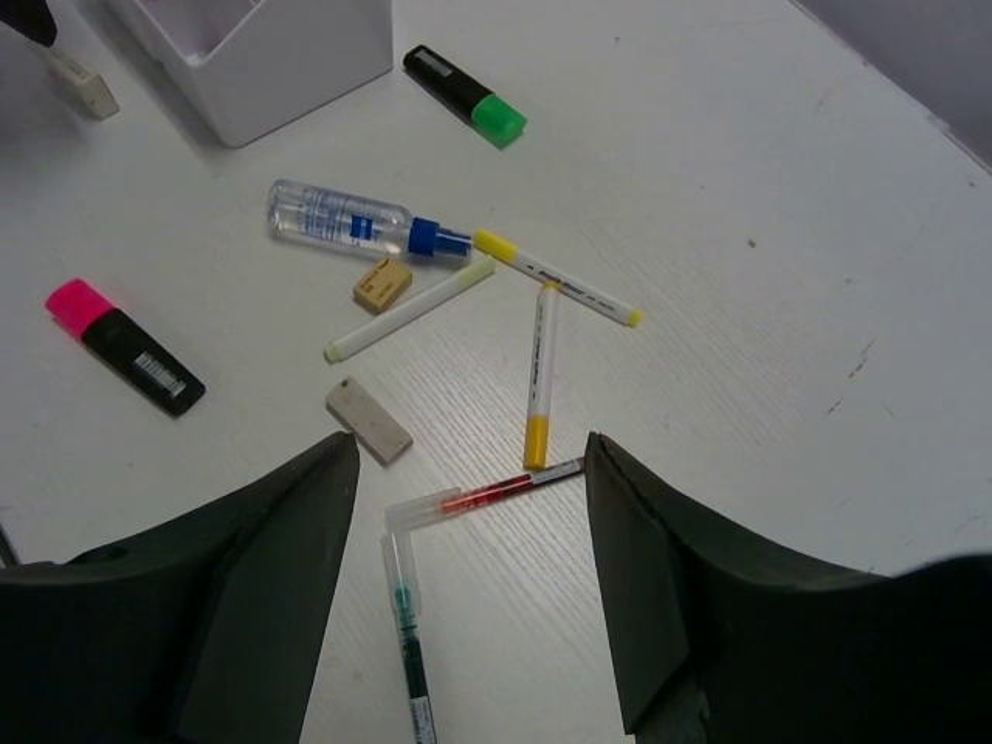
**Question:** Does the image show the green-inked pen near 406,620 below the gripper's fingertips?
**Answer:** yes

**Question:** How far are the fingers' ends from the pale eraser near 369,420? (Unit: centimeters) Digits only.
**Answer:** 21.1

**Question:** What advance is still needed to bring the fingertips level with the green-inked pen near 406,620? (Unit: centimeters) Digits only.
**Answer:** 2.1

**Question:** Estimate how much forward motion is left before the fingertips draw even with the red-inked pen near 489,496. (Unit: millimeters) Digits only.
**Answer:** 85

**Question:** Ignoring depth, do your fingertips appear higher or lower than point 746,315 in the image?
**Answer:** lower

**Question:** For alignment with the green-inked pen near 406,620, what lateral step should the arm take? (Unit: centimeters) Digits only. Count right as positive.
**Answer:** -4.1

